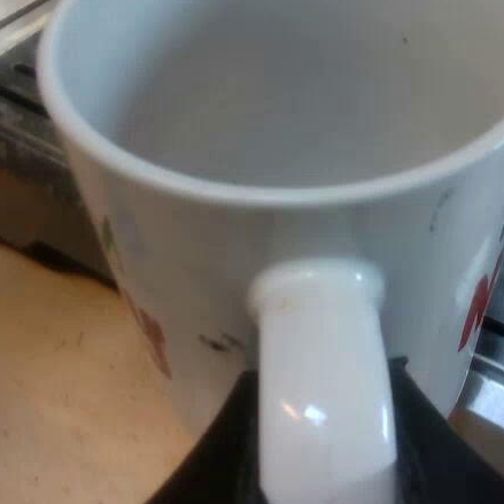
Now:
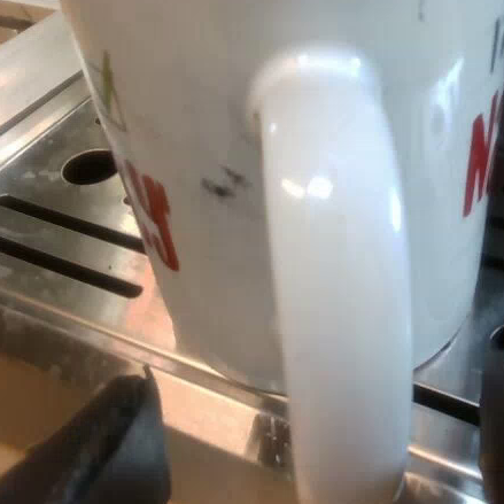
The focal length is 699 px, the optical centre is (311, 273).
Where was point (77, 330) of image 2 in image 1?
[66, 162]
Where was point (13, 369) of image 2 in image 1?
[20, 183]
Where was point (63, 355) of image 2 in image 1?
[55, 177]
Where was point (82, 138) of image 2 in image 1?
hidden
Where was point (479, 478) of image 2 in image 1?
hidden
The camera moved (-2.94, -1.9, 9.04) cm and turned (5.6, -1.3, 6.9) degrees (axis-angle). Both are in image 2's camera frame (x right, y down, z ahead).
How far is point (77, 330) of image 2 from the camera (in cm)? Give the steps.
Same point in image 1: (66, 162)
Lens distortion: small
Corrected for the turn = (66, 162) rotated by (-5.6, 1.3, -6.9) degrees = (78, 260)
Parallax in y = 260 - 330 = -70 px
Pixels from centre = 260 - 273 = -13 px
Depth = (focal length * move down - pixels from centre * move ahead) / parallax = (699 * (-1.9) - (-13) * 9.04) / (-70) = (-1328.1 - (-117.52)) / (-70) = -1210.58 / (-70) = 17.3 cm
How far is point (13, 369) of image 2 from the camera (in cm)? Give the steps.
Same point in image 1: (20, 183)
Lens distortion: small
Corrected for the turn = (20, 183) rotated by (-5.6, 1.3, -6.9) degrees = (35, 286)
Parallax in y = 286 - 369 = -83 px
Pixels from centre = 286 - 273 = 13 px
Depth = (focal length * move down - pixels from centre * move ahead) / parallax = (699 * (-1.9) - 13 * 9.04) / (-83) = (-1328.1 - 117.52) / (-83) = -1445.62 / (-83) = 17.4 cm
